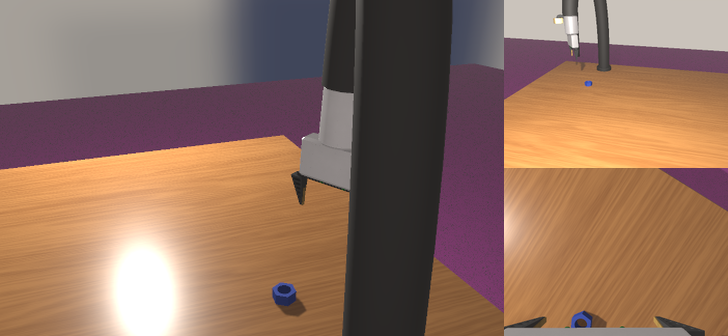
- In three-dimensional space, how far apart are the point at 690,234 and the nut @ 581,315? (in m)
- ~0.224 m
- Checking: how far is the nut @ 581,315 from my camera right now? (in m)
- ~0.268 m
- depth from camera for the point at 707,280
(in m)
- ~0.284 m
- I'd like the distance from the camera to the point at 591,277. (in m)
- ~0.287 m
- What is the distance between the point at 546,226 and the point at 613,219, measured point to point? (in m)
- ~0.117 m
